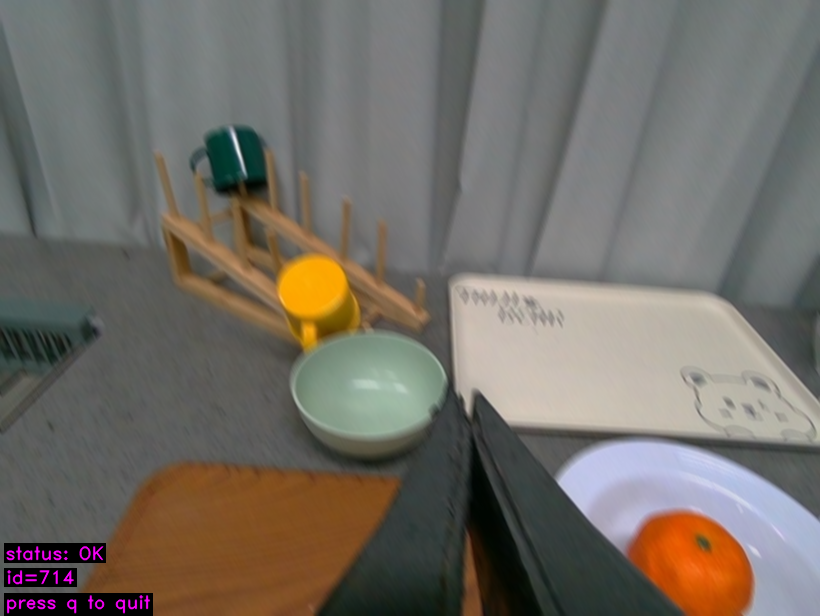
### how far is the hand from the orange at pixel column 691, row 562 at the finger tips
29.7 centimeters

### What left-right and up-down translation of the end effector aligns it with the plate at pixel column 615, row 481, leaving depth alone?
right: 16.0 centimeters / down: 26.1 centimeters

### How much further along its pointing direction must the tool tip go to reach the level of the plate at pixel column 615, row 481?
21.5 centimeters

